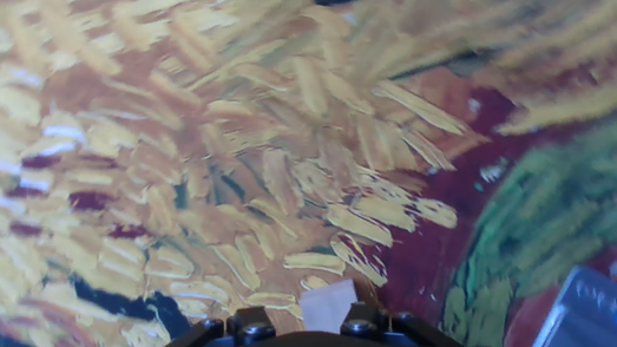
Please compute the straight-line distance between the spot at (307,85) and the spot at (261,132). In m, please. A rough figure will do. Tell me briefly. Measured in 3D, the distance from the spot at (307,85) to the spot at (261,132) is 0.04 m.
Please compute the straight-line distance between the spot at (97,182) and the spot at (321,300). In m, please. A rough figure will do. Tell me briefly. Measured in 3D, the distance from the spot at (97,182) to the spot at (321,300) is 0.15 m.
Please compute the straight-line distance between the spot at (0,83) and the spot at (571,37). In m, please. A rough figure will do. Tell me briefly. Measured in 3D, the distance from the spot at (0,83) to the spot at (571,37) is 0.34 m.
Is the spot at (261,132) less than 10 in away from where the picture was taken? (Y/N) N
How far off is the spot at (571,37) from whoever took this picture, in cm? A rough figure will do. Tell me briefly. The spot at (571,37) is at a depth of 30 cm.
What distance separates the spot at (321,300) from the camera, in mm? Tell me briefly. The spot at (321,300) sits 277 mm from the camera.
